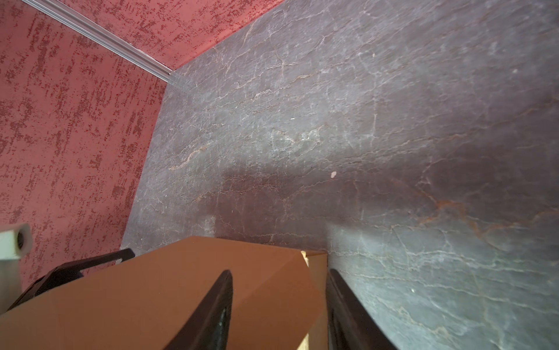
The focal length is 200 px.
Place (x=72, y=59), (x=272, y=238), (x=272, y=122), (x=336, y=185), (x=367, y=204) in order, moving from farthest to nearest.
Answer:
(x=72, y=59) > (x=272, y=122) > (x=272, y=238) > (x=336, y=185) > (x=367, y=204)

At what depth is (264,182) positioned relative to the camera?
27.9cm

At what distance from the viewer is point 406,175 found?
171 mm

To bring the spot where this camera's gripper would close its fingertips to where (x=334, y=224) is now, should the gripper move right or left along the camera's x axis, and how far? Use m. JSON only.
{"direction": "right", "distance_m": 0.061}

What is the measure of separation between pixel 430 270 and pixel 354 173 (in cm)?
9.3

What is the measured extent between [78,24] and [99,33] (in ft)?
0.140

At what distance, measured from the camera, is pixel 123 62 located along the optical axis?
64.2cm

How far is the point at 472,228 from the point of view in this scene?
0.454 feet

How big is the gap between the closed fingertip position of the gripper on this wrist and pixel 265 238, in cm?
16.5

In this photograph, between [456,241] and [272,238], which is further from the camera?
[272,238]

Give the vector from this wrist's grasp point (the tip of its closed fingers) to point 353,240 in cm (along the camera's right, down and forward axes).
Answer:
(7.5, 1.3, 9.2)

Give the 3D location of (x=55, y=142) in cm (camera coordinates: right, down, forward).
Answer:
(-60.8, -7.0, 54.1)

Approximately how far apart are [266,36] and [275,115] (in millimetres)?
163

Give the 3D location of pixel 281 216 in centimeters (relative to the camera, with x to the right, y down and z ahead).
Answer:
(0.7, 5.5, 24.6)

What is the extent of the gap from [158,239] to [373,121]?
1.606 ft

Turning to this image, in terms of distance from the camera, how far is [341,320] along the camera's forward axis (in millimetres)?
74

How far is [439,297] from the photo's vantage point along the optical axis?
141 millimetres

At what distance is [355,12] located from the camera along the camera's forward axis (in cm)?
24.4

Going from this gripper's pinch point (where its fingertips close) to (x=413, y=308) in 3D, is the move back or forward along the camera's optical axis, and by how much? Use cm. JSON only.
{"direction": "forward", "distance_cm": 5.5}

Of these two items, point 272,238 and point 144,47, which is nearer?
point 272,238

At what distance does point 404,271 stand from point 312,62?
247 millimetres

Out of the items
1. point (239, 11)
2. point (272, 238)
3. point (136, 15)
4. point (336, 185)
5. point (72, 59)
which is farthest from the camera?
point (72, 59)

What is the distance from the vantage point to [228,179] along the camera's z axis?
33.5 cm

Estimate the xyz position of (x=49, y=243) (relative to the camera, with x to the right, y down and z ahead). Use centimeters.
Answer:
(-62.9, 19.3, 54.3)

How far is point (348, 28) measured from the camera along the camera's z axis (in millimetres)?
245

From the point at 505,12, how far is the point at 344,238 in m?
0.213
